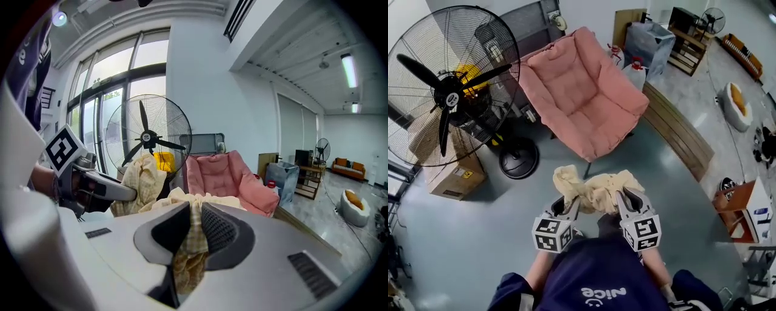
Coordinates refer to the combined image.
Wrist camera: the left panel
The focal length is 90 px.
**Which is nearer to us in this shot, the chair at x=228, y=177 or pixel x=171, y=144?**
That would be pixel x=171, y=144.

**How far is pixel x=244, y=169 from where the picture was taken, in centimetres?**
The camera is 91.4cm from pixel x=244, y=169.

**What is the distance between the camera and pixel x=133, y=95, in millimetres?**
The depth is 1547mm.

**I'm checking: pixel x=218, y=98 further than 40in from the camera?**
Yes.

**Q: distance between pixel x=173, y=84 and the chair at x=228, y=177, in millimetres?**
My estimate is 1688mm.

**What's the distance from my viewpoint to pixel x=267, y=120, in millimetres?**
The camera is 1683mm from pixel x=267, y=120.

